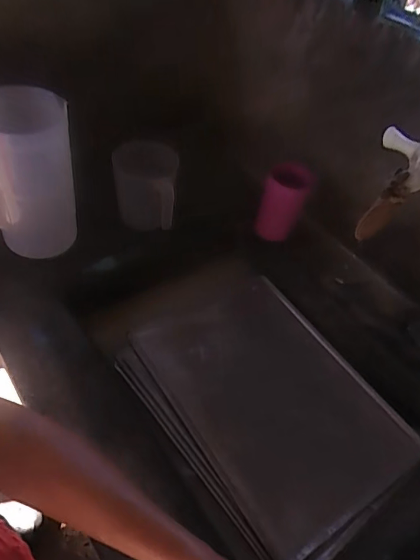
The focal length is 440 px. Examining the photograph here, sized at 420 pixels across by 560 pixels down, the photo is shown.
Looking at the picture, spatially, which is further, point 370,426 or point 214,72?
point 214,72

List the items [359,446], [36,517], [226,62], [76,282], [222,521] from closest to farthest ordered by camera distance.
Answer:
1. [222,521]
2. [359,446]
3. [76,282]
4. [226,62]
5. [36,517]

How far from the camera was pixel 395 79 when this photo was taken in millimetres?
782

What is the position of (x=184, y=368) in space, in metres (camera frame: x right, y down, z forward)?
(-0.046, 0.157, 0.772)

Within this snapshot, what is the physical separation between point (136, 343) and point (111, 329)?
53mm

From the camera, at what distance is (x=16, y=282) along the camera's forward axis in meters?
0.788

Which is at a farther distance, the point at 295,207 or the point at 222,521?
the point at 295,207

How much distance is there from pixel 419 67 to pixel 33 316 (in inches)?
30.35

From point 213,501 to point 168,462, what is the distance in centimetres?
8.9

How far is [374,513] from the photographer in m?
0.662

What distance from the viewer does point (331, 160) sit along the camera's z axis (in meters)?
0.928

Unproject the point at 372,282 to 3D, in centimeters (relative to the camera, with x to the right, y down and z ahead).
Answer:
(31.5, 0.6, 87.0)

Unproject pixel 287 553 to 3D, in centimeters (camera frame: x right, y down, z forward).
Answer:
(10.9, 38.6, 60.6)

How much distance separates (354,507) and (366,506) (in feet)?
0.069

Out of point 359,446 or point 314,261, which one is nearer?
point 359,446

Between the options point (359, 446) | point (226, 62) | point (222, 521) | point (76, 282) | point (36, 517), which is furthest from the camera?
point (36, 517)

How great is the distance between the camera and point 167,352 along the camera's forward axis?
792mm

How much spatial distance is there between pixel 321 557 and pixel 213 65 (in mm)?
919

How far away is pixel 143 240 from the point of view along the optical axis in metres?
0.917

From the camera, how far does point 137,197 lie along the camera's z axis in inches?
33.87

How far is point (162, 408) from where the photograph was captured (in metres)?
0.731

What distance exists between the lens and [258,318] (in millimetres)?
849

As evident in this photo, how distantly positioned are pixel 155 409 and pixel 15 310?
1.001 ft
